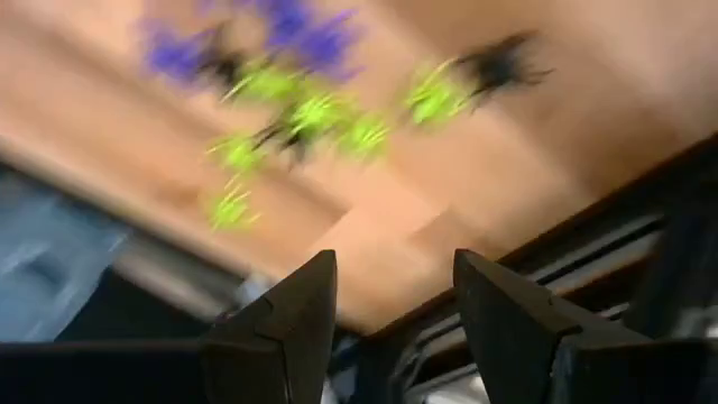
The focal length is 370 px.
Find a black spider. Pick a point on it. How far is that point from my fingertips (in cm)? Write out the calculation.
Where the fingertips would meet: at (401, 263), depth ~ 10.9 cm
Black spider: at (495, 65), depth ~ 13.9 cm
Forward = object depth - fingertip depth = 13.9 - 10.9 = 3.0 cm
Right of the fingertips ~ 3.9 cm
Down from the fingertips ~ -7.1 cm
Straight-line distance = sqrt(forward**2 + right**2 + down**2) = sqrt(3.0**2 + 3.9**2 + (-7.1)**2) = 8.6 cm
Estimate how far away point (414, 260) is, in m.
0.22
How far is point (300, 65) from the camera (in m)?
0.15
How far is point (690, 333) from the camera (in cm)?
12.6
